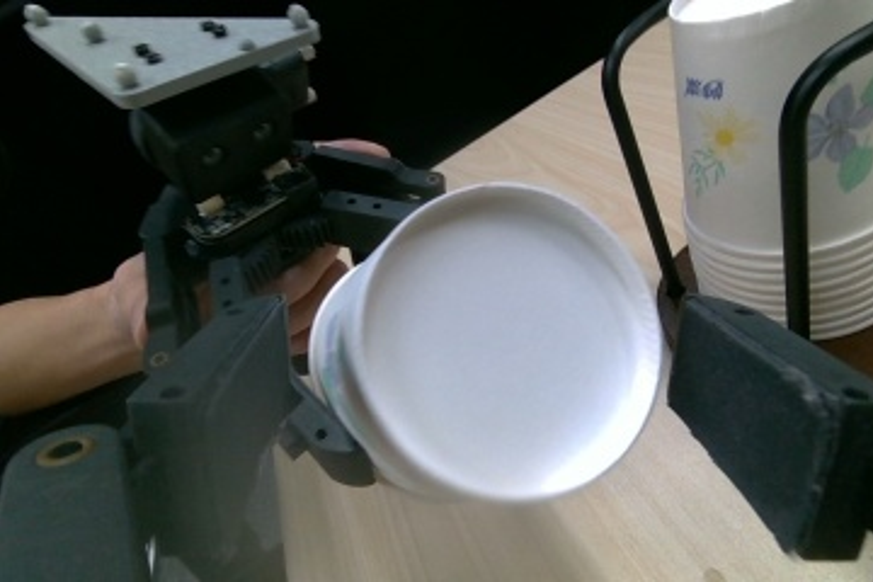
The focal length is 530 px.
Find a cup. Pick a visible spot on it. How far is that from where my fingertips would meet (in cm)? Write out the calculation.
Where the fingertips would meet: at (474, 321), depth ≈ 11.2 cm
Cup: at (486, 345), depth ≈ 9.3 cm
Forward = object depth - fingertip depth = 9.3 - 11.2 = -1.9 cm
Right of the fingertips ≈ 0.1 cm
Down from the fingertips ≈ 0.3 cm
Straight-line distance = sqrt(forward^2 + right^2 + down^2) = sqrt((-1.9)^2 + 0.1^2 + 0.3^2) = 1.9 cm
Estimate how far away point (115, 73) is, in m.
0.154
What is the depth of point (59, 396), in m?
0.343
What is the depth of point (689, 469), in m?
0.196
